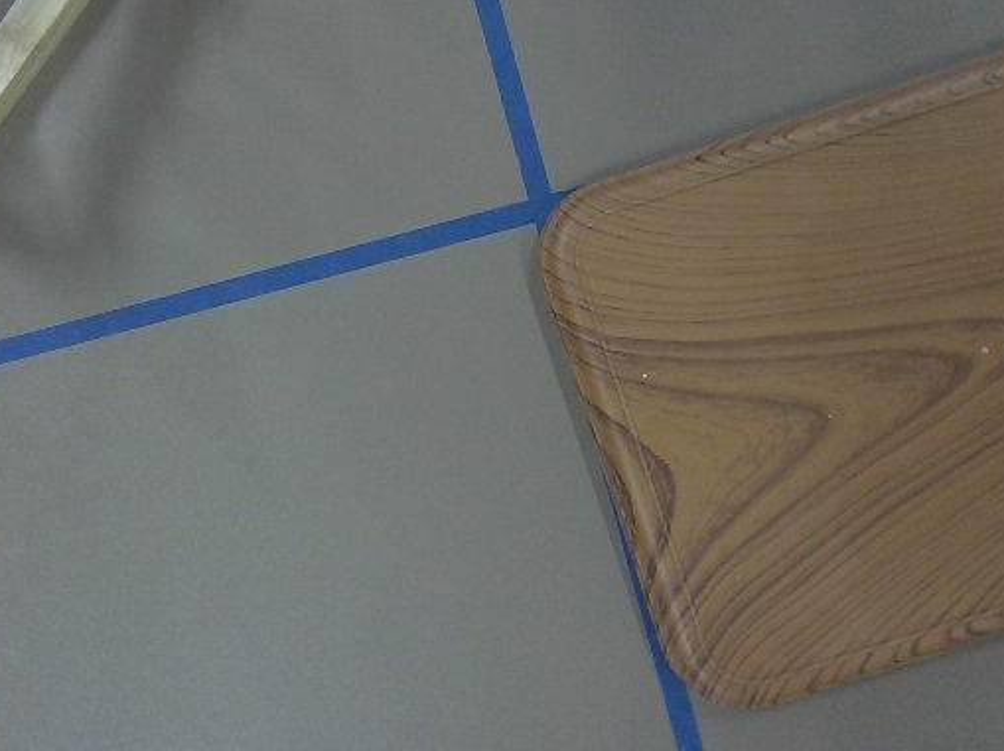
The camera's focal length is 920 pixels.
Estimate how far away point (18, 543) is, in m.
0.384
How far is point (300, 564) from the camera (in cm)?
37.7
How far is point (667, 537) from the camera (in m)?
0.357
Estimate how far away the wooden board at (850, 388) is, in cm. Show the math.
Physical span ≈ 20.9 cm
Opposite edges: (769, 133), (934, 653)
Span in the image = √((934 - 769)² + (653 - 133)²) = 546 px
Distance from the camera = focal length × physical span / span in the image = 920 × 20.9 / 546 = 35.2 cm
